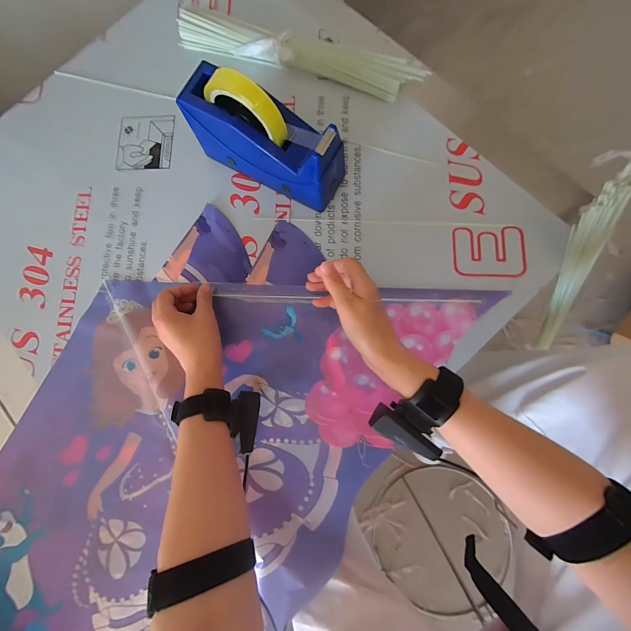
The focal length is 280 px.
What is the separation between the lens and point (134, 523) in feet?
1.197

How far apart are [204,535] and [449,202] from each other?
1.515ft

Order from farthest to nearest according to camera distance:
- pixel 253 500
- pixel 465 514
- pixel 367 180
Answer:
pixel 465 514
pixel 367 180
pixel 253 500

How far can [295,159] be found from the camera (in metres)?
0.347

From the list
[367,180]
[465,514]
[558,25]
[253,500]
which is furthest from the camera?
[558,25]

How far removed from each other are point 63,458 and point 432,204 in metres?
0.609

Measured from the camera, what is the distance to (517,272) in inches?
14.64

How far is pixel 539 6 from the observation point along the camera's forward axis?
2.935 feet

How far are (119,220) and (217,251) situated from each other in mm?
172

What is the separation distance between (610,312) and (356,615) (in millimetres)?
1034

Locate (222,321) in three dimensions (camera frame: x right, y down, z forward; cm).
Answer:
(-13.1, 0.9, 39.8)

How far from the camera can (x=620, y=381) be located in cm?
30.4

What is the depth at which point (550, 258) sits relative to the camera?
36.6 cm

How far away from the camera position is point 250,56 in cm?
44.2

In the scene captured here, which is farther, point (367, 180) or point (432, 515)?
point (432, 515)

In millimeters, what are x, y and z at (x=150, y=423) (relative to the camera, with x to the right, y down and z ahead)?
(-220, 144, 377)

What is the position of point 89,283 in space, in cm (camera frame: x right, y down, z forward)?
(-33.4, -4.8, 41.8)

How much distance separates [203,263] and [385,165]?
0.982ft

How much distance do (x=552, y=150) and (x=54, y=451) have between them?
1.409m

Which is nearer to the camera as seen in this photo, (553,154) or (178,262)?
(178,262)

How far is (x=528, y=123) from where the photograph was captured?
3.028 feet

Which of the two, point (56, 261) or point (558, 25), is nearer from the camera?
point (56, 261)

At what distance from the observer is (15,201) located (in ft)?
1.558
